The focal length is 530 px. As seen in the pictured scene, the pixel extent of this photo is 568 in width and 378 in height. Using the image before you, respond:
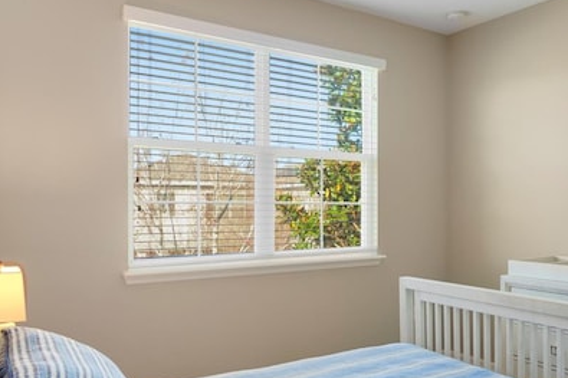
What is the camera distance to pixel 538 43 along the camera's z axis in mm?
3315

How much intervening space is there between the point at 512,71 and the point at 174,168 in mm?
2321

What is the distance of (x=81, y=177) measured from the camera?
9.05 feet

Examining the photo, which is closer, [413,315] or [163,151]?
[413,315]

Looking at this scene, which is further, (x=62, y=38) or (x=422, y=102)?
(x=422, y=102)

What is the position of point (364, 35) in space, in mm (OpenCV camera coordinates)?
(558, -1048, 3609)

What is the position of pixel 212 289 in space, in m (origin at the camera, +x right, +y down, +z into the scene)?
(-0.40, 0.57, 3.02)

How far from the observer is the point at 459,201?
12.6 feet

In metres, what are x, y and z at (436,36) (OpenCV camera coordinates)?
(1.16, -1.16, 3.94)

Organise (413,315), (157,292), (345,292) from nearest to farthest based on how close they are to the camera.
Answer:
(413,315) < (157,292) < (345,292)

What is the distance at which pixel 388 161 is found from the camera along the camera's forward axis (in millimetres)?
3680

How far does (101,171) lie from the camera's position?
2806 millimetres

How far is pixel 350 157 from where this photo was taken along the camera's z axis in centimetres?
356

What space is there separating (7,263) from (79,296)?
349 mm

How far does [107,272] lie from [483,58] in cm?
286

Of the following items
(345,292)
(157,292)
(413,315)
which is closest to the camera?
(413,315)

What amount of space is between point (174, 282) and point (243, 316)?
18.2 inches

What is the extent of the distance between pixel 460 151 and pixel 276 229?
61.7 inches

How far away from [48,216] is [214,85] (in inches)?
44.3

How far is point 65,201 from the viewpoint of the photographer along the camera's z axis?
272cm

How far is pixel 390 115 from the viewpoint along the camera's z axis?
12.1 ft

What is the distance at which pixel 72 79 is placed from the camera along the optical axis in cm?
276

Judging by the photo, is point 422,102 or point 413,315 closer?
point 413,315
